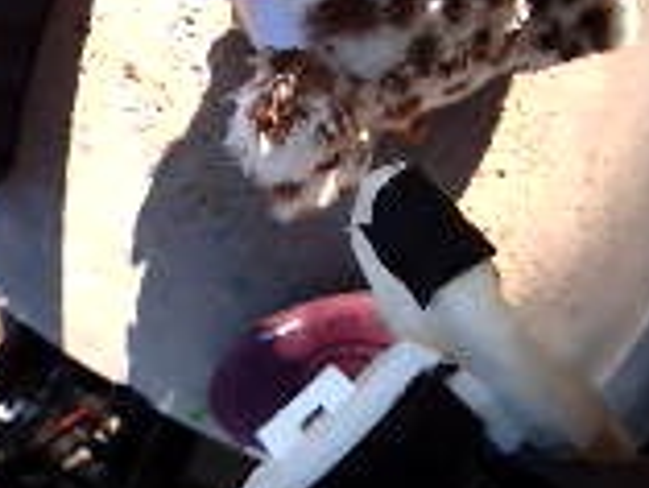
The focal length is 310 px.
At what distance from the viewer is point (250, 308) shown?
19.2cm

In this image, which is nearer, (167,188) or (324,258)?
(167,188)

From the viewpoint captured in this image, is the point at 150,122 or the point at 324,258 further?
the point at 324,258

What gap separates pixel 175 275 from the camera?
0.177 metres

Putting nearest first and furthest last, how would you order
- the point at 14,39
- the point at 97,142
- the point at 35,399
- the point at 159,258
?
the point at 14,39, the point at 97,142, the point at 159,258, the point at 35,399

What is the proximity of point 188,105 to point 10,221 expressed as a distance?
0.169 meters

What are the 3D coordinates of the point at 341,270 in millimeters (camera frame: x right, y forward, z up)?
(10, 181, -15)

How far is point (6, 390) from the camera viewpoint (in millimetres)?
204

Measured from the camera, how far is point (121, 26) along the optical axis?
0.350ft

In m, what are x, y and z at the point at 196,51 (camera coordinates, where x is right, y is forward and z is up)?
(-0.052, 0.119, 0.088)

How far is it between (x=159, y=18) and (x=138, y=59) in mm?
22

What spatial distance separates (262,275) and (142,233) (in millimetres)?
76

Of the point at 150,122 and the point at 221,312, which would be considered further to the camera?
the point at 221,312

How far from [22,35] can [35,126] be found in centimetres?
5.8

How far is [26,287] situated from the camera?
181 mm

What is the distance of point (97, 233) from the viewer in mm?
159

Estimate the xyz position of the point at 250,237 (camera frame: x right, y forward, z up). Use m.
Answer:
(-0.039, 0.167, 0.003)

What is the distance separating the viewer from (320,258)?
176 mm

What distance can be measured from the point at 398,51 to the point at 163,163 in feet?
0.411

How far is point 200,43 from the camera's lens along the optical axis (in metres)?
0.118

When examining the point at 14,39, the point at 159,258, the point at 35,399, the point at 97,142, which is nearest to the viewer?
the point at 14,39

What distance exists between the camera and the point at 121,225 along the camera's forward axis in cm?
15.8
